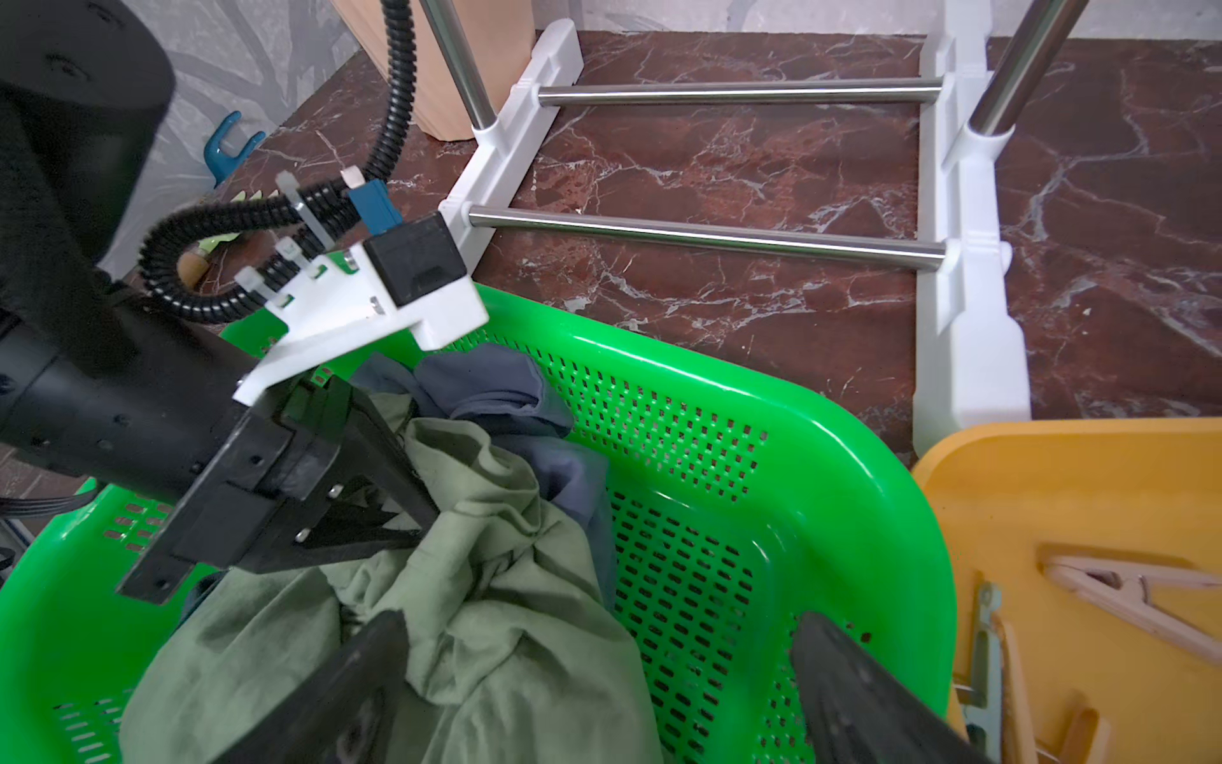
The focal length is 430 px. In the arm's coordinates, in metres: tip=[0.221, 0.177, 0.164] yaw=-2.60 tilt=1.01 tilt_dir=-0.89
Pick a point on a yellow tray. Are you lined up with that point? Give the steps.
Yellow tray: pixel (1089, 475)
Going straight down, the gripper lands at: (661, 644)
Gap right in the image ≈ 0.201 m
Gap up in the image ≈ 0.063 m
Image right, in the arm's axes = (cos(yaw), sin(yaw)) = (cos(-2.60), sin(-2.60)) = (-0.857, -0.516)
Image up, in the arm's axes = (-sin(yaw), cos(yaw)) = (0.516, -0.857)
Move = gap right × image right + gap up × image up = 0.201 × (-0.857, -0.516) + 0.063 × (0.516, -0.857) = (-0.140, -0.158) m
Target = tip + move = (0.221, 0.177) + (-0.140, -0.158) = (0.081, 0.019) m
Length of the move = √((-0.140)² + (-0.158)²) = 0.211 m
Lined up (within 0.02 m)? 0.211 ≥ 0.02, so no
